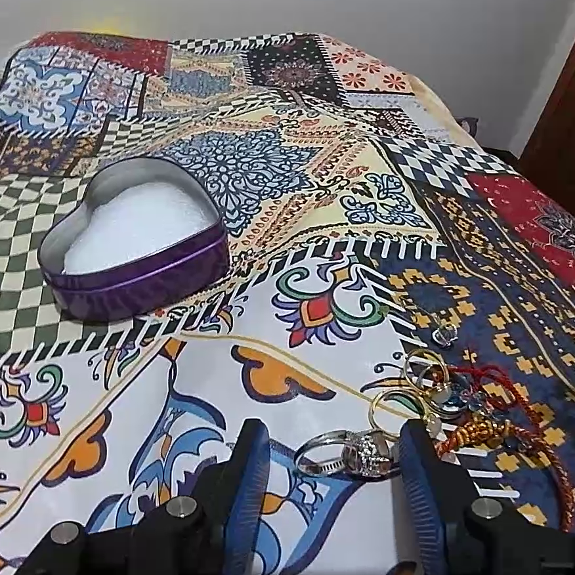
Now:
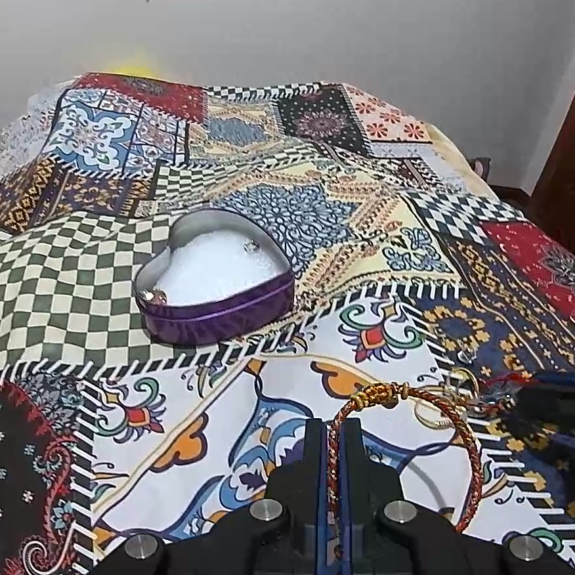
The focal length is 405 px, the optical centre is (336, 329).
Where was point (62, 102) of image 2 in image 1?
[12, 62]
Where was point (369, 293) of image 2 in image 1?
[318, 251]
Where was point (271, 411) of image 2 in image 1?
[177, 413]
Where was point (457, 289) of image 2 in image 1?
[435, 248]
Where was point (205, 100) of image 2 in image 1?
[169, 53]
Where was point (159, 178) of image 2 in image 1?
[107, 134]
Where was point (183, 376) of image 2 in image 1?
[90, 361]
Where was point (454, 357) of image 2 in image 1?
[427, 337]
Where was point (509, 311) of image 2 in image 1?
[499, 276]
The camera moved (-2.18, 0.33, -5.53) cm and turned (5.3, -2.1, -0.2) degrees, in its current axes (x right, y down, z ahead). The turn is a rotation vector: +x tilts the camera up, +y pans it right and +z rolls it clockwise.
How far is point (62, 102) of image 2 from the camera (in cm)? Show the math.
In image 1: (12, 62)
Lens distortion: too large to triangulate
Depth by eye: about 41.3 cm
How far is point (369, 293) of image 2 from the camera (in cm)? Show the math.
In image 1: (318, 251)
Lens distortion: small
Corrected for the turn = (318, 251) rotated by (-5.3, 2.1, 0.2) degrees = (333, 289)
Parallax in x = 333 - 369 = -36 px
Pixels from centre = 333 - 336 = -3 px
Depth = (focal length * move right - pixels from centre * move ahead) / parallax = (405 * (-2.18) - (-3) * (-5.53)) / (-36) = (-882.9 - 16.59) / (-36) = -899.49 / (-36) = 25.0 cm
